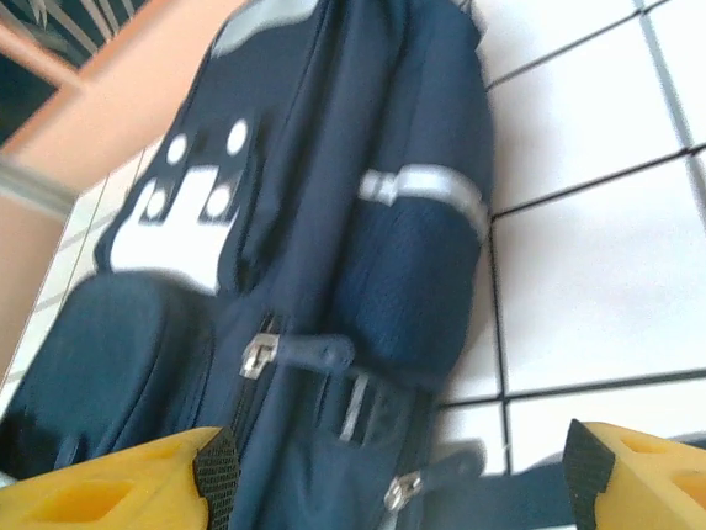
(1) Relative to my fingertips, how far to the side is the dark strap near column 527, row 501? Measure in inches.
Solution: The off-center distance of the dark strap near column 527, row 501 from the gripper centerline is 2.2in to the right.
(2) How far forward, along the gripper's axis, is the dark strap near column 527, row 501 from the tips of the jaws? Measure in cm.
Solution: Looking down the gripper's axis, the fingertips are behind the dark strap near column 527, row 501 by 6.9cm.
